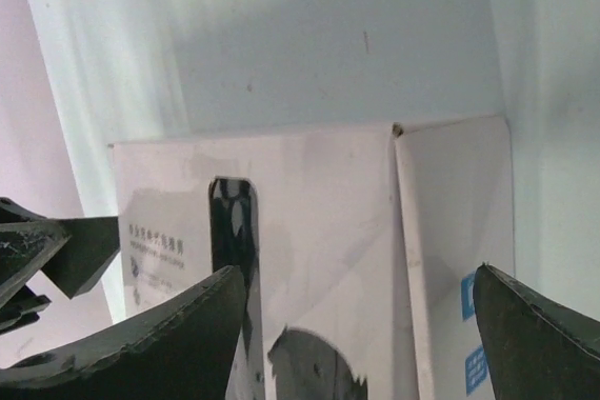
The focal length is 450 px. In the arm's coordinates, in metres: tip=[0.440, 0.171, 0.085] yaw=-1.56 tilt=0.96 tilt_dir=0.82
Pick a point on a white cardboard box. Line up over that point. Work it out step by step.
White cardboard box: at (333, 292)
Going straight down, the gripper lands at: (358, 273)
Offset right in the picture ~ -0.008 m
Offset up in the picture ~ -0.008 m
Picture right, in the arm's axes = (cos(yaw), sin(yaw)) = (cos(-1.56), sin(-1.56)) = (0.011, -1.000)
Picture up, in the arm's axes = (-sin(yaw), cos(yaw)) = (1.000, 0.011)
Move = offset right * picture right + offset up * picture up = -0.008 * (0.011, -1.000) + (-0.008) * (1.000, 0.011) = (-0.008, 0.008) m
Target = tip + move = (0.440, 0.171) + (-0.008, 0.008) = (0.432, 0.179) m
Length of the move = sqrt((-0.008)**2 + 0.008**2) = 0.011 m
Lined up to begin with (within 0.02 m)? 0.011 < 0.02, so yes
